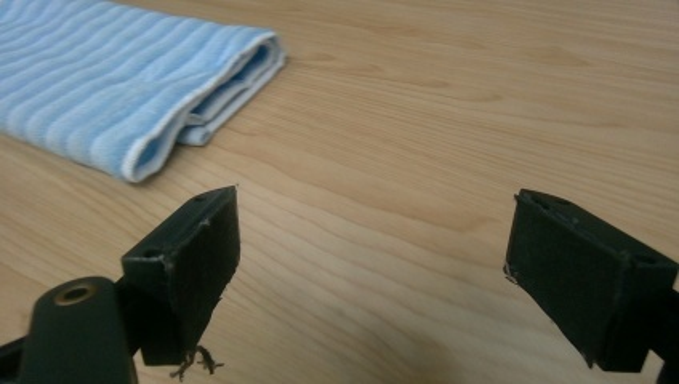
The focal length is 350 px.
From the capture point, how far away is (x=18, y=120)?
196mm

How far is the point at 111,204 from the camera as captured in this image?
17.4cm

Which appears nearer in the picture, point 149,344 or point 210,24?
point 149,344

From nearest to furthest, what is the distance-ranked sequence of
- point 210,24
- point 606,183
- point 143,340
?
point 143,340, point 606,183, point 210,24

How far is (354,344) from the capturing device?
0.126 m

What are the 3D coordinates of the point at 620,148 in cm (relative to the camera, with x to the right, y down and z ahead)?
(15.1, -2.3, 18.5)

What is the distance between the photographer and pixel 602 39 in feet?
0.850

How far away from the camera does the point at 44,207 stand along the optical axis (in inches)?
6.89

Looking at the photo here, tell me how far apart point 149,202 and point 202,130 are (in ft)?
0.163

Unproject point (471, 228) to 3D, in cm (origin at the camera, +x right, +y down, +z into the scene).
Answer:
(6.0, 1.6, 15.6)

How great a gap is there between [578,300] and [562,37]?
26.5cm

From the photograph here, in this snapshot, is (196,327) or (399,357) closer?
(196,327)

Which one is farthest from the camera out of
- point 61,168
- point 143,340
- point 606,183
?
point 61,168

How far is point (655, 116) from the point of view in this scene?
7.91 inches

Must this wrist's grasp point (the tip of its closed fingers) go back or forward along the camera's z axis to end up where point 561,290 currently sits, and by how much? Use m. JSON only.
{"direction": "back", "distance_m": 0.035}

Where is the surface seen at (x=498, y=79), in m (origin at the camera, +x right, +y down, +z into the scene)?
(0.106, -0.075, 0.230)

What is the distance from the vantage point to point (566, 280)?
2.97 inches

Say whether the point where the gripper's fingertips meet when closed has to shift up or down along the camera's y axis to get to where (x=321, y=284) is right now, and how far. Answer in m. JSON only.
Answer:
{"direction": "down", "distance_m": 0.031}

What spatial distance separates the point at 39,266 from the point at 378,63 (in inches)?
8.85

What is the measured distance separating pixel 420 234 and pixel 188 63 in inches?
7.10

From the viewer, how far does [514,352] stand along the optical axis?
0.122m

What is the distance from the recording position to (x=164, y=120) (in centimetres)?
18.0

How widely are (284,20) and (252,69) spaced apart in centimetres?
9.5

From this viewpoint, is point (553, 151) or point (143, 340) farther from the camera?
point (553, 151)

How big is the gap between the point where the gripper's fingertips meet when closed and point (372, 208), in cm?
5.3

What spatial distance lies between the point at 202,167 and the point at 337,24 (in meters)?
0.177

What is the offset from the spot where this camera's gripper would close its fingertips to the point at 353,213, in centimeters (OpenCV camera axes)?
(-0.2, 0.4, 5.1)
